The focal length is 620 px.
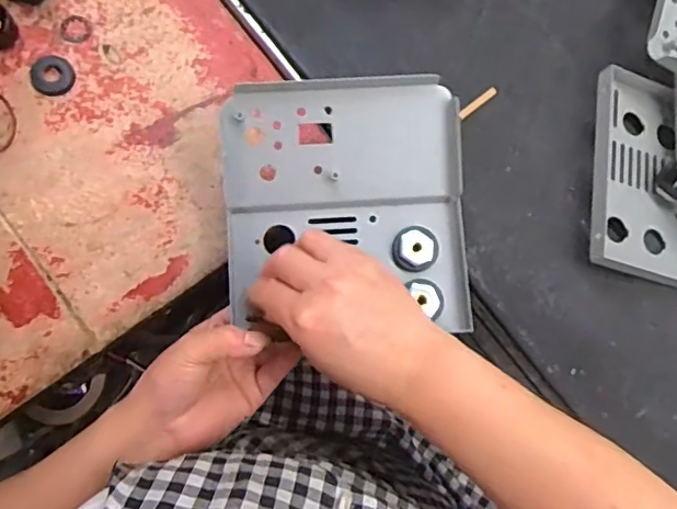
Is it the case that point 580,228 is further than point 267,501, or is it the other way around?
point 580,228

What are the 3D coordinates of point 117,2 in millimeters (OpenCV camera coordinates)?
(-177, -202, 494)

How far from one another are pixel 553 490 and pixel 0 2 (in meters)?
0.51

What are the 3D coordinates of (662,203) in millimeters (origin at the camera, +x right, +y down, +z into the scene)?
(249, -39, 474)

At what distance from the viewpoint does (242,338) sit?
15.34 inches

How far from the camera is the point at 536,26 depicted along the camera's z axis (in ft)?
1.66

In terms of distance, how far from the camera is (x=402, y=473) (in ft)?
1.67

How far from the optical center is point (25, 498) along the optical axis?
1.209 feet

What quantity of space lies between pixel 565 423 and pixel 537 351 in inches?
4.56

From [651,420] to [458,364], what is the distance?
0.20 metres

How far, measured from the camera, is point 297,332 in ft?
1.13

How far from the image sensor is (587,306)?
454mm

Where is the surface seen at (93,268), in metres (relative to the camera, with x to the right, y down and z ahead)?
(-0.178, 0.010, 0.447)

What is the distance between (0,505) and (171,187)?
23.6 cm

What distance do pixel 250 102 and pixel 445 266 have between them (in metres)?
0.17

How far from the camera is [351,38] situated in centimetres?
49.0

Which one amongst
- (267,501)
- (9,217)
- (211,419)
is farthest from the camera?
(9,217)

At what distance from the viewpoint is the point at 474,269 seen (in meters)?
0.45

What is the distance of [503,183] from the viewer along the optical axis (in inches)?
18.54

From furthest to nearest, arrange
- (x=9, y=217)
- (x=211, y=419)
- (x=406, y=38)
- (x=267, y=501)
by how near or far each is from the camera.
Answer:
1. (x=406, y=38)
2. (x=9, y=217)
3. (x=211, y=419)
4. (x=267, y=501)

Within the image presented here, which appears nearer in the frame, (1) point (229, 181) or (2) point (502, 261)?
(1) point (229, 181)

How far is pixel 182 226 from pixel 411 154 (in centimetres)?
17.7
